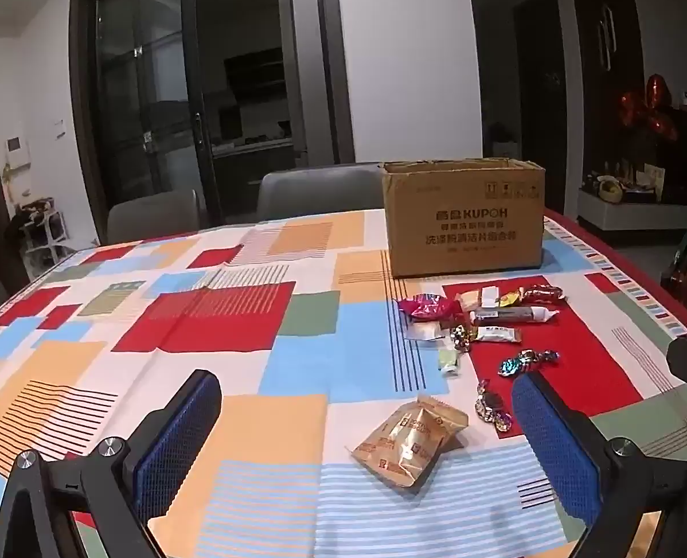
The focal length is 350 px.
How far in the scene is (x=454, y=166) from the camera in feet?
1.818

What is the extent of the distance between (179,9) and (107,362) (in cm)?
181.3

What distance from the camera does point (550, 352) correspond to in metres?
0.297

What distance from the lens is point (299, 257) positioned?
24.65 inches

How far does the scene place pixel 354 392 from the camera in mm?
317

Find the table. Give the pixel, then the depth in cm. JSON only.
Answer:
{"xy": [210, 319], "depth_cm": 46.8}

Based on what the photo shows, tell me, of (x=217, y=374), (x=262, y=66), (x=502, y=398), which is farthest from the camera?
(x=262, y=66)

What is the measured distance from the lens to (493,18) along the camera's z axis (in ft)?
8.781

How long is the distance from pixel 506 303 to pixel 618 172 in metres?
2.622

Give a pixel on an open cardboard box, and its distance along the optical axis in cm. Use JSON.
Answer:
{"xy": [464, 218], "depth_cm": 45.3}

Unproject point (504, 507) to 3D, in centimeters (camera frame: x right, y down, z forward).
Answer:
(10.7, 15.9, 18.7)

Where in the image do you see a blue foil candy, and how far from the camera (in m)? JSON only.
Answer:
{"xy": [526, 362], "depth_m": 0.295}

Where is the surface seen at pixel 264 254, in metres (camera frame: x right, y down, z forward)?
(-0.152, -0.046, 0.667)

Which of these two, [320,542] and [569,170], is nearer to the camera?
[320,542]

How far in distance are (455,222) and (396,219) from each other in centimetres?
8.1

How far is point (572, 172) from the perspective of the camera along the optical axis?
2.274m

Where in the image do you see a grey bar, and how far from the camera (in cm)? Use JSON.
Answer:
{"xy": [514, 313], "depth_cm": 36.6}

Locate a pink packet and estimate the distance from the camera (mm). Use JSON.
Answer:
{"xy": [428, 307], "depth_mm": 378}

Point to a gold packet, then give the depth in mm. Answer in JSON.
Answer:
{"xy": [409, 439], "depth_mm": 222}

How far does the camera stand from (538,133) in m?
2.742

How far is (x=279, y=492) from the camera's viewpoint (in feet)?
0.743

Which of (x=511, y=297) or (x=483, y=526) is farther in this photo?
(x=511, y=297)

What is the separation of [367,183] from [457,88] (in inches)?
33.89
